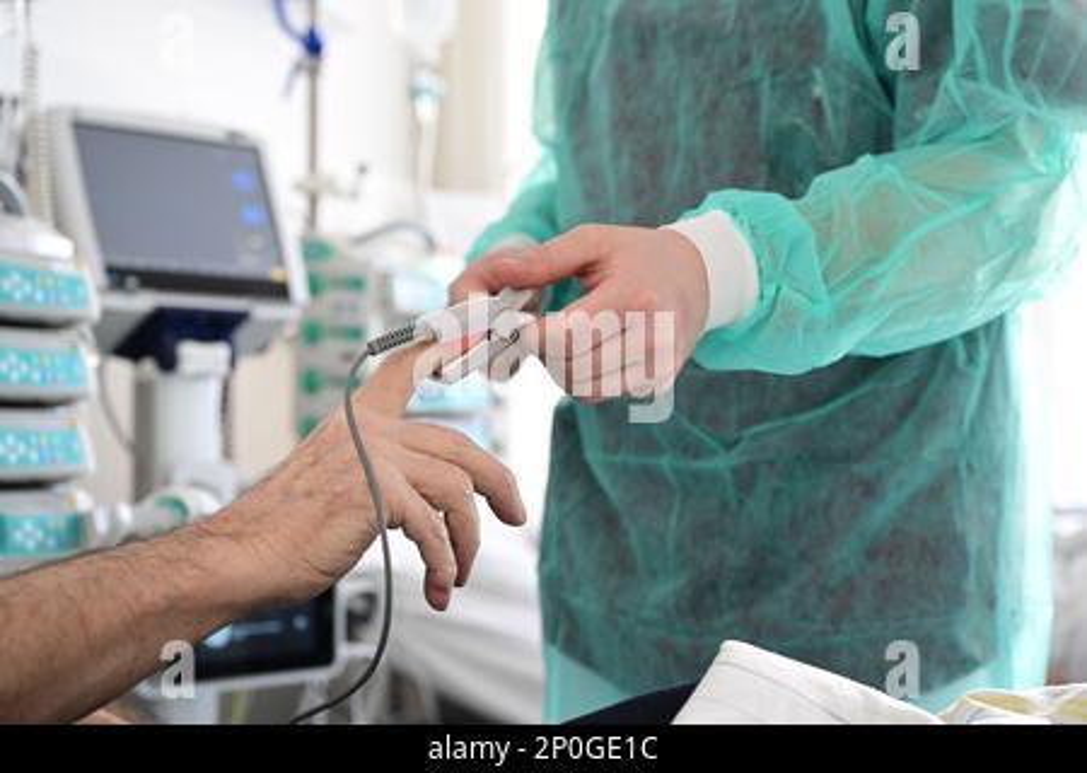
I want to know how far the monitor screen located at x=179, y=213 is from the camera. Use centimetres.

Approximately 226.0 centimetres.

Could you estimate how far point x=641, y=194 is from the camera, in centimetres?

About 153.4 centimetres.

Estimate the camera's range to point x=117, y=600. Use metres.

I'd estimate 1.216 metres.

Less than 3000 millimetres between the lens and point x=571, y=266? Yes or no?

yes

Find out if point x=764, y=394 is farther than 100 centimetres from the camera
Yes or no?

yes

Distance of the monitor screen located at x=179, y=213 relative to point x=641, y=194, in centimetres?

It comes to 89.4 centimetres.

